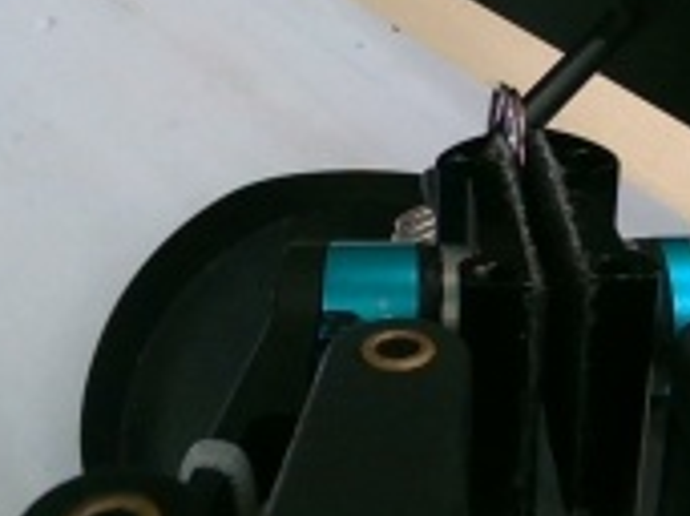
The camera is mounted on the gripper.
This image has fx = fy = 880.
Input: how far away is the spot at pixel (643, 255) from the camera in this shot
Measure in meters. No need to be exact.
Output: 0.08 m
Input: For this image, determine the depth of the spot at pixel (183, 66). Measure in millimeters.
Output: 364 mm
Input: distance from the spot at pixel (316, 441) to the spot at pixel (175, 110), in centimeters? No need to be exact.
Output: 31 cm
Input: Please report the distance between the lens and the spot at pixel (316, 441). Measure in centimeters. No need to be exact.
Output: 6 cm
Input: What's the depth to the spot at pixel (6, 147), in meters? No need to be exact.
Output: 0.36 m
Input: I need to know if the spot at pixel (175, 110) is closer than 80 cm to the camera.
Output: yes
